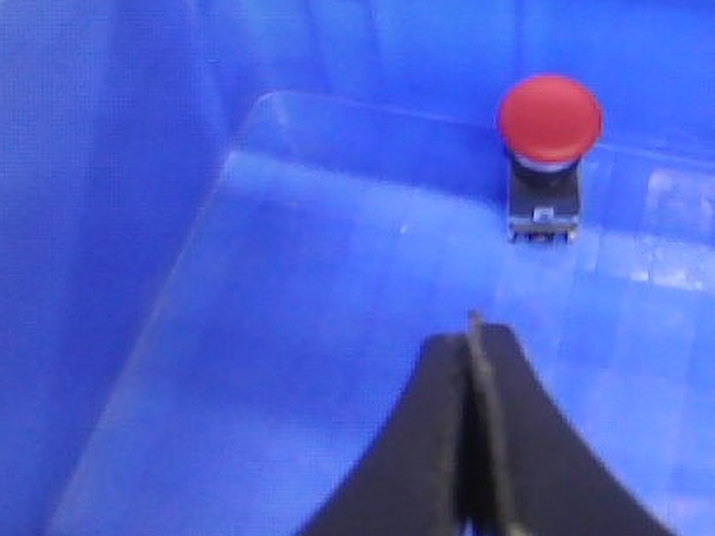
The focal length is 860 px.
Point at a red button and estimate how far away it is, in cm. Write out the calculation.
Position in the image: (550, 118)
Edges: (499, 110), (599, 127)
Span in the image = √((599 - 499)² + (127 - 110)²) = 101 px
Real span ≈ 3.8 cm
Depth = focal length × real span / span in the image = 860 × 3.8 / 101 = 32.4 cm
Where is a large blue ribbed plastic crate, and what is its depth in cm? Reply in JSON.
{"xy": [202, 162], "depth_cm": 39.0}
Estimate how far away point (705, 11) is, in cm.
31.7
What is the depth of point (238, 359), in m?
0.356
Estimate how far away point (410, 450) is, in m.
0.083
